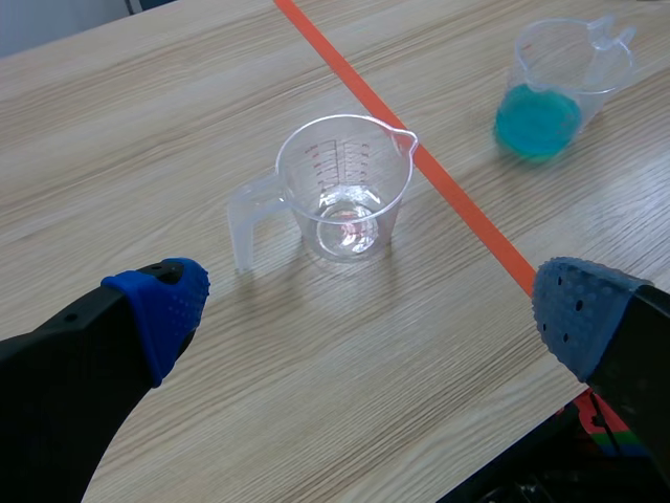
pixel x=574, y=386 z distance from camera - 29.7 centimetres.
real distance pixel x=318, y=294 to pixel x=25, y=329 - 22.9 centimetres.
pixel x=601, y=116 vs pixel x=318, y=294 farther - Pixel x=601, y=116.
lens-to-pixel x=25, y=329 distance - 31.5 centimetres.
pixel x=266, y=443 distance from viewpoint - 28.1 centimetres.
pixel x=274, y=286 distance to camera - 33.2 centimetres.
